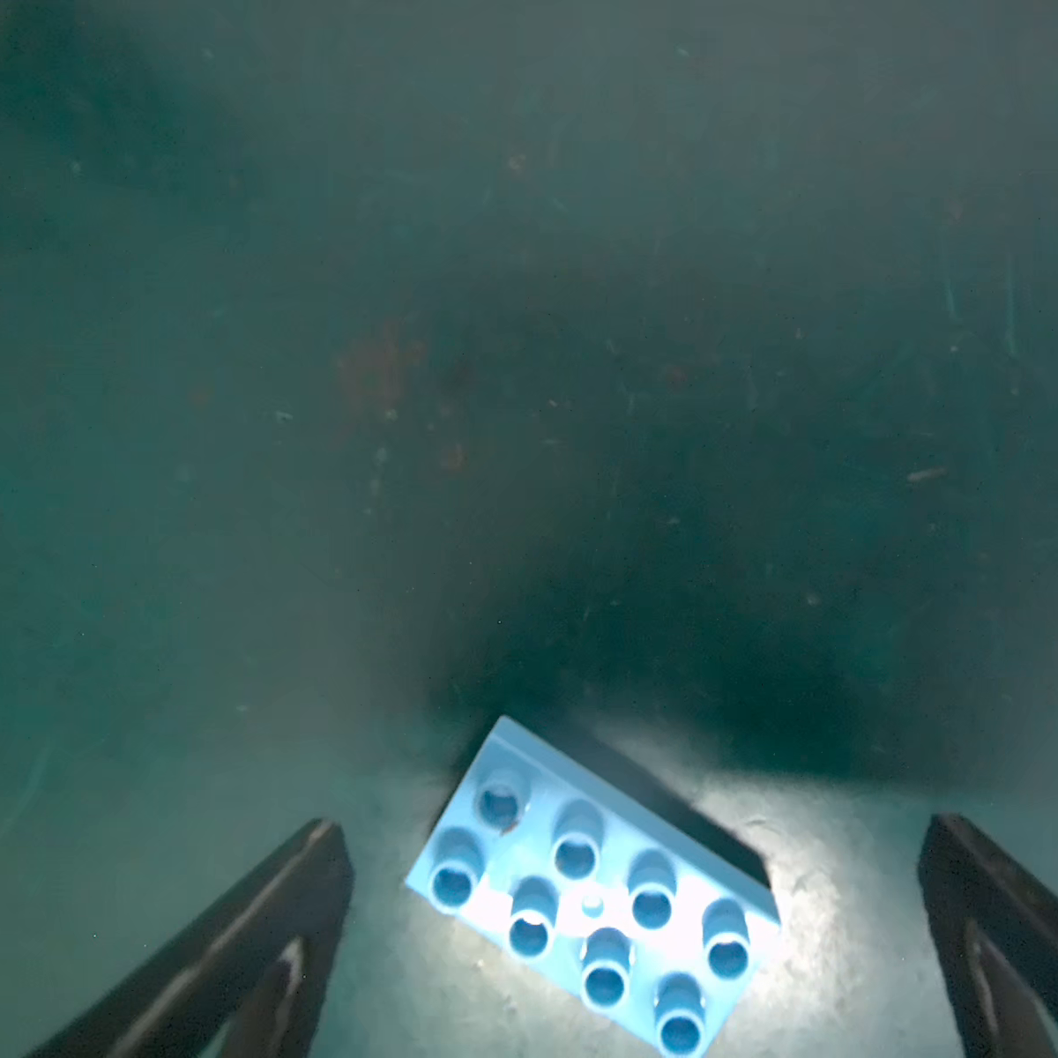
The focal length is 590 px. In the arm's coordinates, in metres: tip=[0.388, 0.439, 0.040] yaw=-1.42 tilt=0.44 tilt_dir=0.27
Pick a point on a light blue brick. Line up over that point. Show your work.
Light blue brick: pixel (593, 902)
Where the gripper would land: (623, 827)
Offset right in the image ≈ -0.005 m
Offset up in the image ≈ -0.012 m
Image right, in the arm's axes = (cos(yaw), sin(yaw)) = (cos(-1.42), sin(-1.42)) = (0.150, -0.989)
Image up, in the arm's axes = (-sin(yaw), cos(yaw)) = (0.989, 0.150)
Move = offset right * image right + offset up * image up = -0.005 * (0.150, -0.989) + (-0.012) * (0.989, 0.150) = (-0.013, 0.003) m
Target = tip + move = (0.388, 0.439) + (-0.013, 0.003) = (0.375, 0.442) m
Distance to move = sqrt((-0.013)^2 + 0.003^2) = 0.013 m
Lined up to begin with (within 0.02 m)? 0.013 < 0.02, so yes
